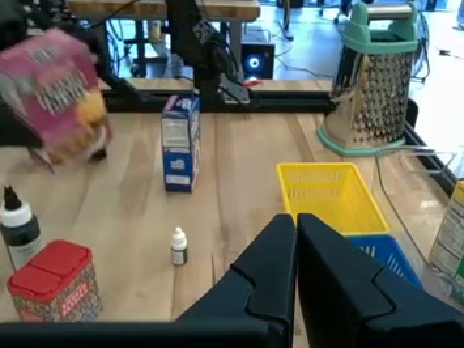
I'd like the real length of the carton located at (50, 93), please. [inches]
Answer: 4.9
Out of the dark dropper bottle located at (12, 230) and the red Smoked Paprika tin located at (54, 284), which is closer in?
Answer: red Smoked Paprika tin
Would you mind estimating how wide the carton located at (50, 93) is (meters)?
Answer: 0.084
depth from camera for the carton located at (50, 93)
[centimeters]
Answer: 37.9
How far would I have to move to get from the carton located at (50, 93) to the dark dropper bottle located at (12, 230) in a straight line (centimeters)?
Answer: 14.4
